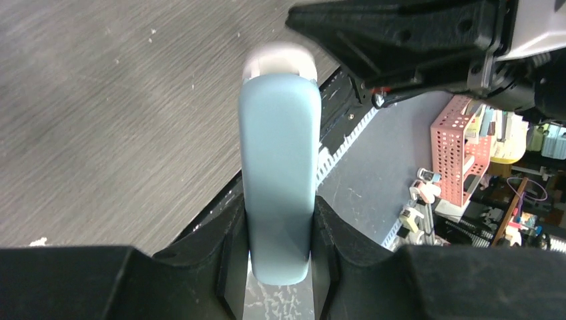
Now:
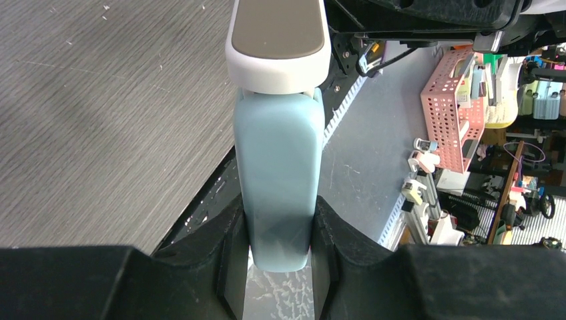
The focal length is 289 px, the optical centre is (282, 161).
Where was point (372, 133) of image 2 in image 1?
[378, 160]
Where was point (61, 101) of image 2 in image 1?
[101, 112]
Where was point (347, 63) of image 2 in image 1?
[364, 93]
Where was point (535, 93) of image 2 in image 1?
[546, 130]
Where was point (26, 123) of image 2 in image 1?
[70, 129]
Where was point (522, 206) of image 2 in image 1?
[518, 242]
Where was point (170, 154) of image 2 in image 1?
[189, 166]
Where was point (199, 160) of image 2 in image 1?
[214, 173]
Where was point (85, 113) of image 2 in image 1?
[120, 124]
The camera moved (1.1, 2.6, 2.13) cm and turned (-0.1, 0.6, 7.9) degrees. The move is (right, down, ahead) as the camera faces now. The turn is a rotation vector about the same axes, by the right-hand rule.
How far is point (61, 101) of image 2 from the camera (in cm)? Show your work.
In image 1: (101, 112)
Lens distortion: small
With the camera's turn undone = (101, 112) rotated by (0.1, -0.6, -7.9) degrees = (92, 137)
Shift in y = 137 - 101 = 36 px
Pixels from centre = 137 - 161 = -24 px
Depth = (focal length * move down - pixels from centre * move ahead) / shift = (289 * 2.6 - (-24) * 2.13) / 36 = (751.4 - (-51.12)) / 36 = 802.52 / 36 = 22.3 cm
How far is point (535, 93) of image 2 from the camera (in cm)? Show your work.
In image 1: (546, 130)
Lens distortion: small
With the camera's turn undone = (546, 130) rotated by (0.1, -0.6, -7.9) degrees = (534, 94)
Shift in x = 534 - 535 = -1 px, too small to triangulate
Depth ≈ 400.8 cm
